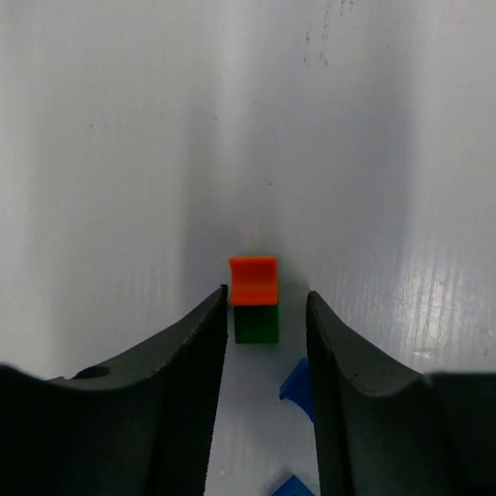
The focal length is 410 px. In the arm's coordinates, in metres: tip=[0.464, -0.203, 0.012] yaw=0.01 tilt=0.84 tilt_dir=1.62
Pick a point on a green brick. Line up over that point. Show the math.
Green brick: pixel (256, 324)
Spot straight below the gripper: (265, 298)
Error right in the picture ≈ -0.003 m
Error up in the picture ≈ -0.010 m
Picture right, in the arm's axes = (cos(yaw), sin(yaw)) = (cos(0.01), sin(0.01)) = (1.000, 0.010)
Picture up, in the arm's axes = (-sin(yaw), cos(yaw)) = (-0.010, 1.000)
Move = error right * picture right + error up * picture up = -0.003 * (1.000, 0.010) + (-0.010) * (-0.010, 1.000) = (-0.003, -0.010) m
Target = tip + move = (0.464, -0.203) + (-0.003, -0.010) = (0.461, -0.213) m
Distance to move = sqrt((-0.003)^2 + (-0.010)^2) = 0.010 m
Lined up to begin with (within 0.02 m)? 0.010 < 0.02, so yes
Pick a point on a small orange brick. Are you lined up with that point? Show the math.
Small orange brick: pixel (253, 279)
Spot straight below the gripper: (265, 298)
Error right in the picture ≈ -0.004 m
Error up in the picture ≈ 0.008 m
Picture right, in the arm's axes = (cos(yaw), sin(yaw)) = (cos(0.01), sin(0.01)) = (1.000, 0.010)
Picture up, in the arm's axes = (-sin(yaw), cos(yaw)) = (-0.010, 1.000)
Move = error right * picture right + error up * picture up = -0.004 * (1.000, 0.010) + 0.008 * (-0.010, 1.000) = (-0.004, 0.008) m
Target = tip + move = (0.464, -0.203) + (-0.004, 0.008) = (0.460, -0.195) m
Distance to move = sqrt((-0.004)^2 + 0.008^2) = 0.009 m
Lined up (within 0.02 m)? 0.009 < 0.02, so yes
